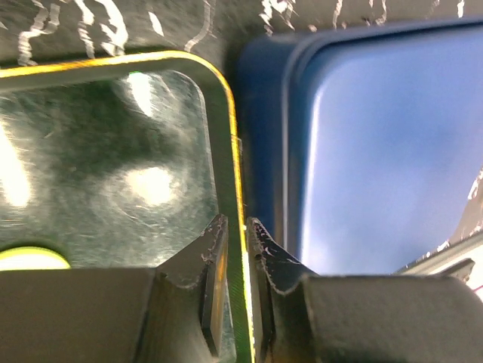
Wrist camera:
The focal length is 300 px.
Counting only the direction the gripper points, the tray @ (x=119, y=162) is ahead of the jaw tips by 0.035m.
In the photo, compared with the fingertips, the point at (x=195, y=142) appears higher.
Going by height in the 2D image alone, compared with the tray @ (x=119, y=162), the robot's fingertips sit lower.
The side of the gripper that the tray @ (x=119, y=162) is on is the left.
